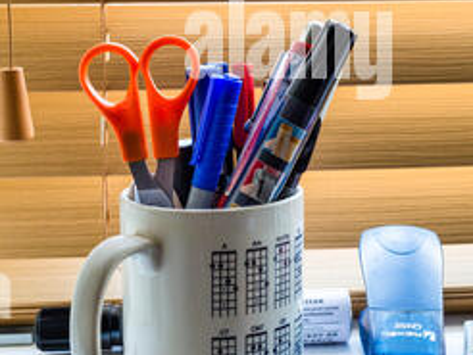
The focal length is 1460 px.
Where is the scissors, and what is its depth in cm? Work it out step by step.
Pixel: (133, 116)
Edge pixels: (131, 50), (160, 206)
Apparent span = √((160 - 131)² + (206 - 50)²) = 159 px
True span ≈ 7.4 cm
Distance from the camera = focal length · true span / apparent span = 1460 · 7.4 / 159 = 67.9 cm
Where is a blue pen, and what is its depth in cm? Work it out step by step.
Pixel: (214, 139)
Edge pixels: (199, 208), (227, 75)
Apparent span = √((227 - 199)² + (208 - 75)²) = 136 px
True span ≈ 6.2 cm
Distance from the camera = focal length · true span / apparent span = 1460 · 6.2 / 136 = 66.6 cm
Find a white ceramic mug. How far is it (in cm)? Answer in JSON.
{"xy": [199, 313], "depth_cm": 66.3}
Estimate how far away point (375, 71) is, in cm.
78.3
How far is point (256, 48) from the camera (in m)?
0.777
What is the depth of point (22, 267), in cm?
78.2
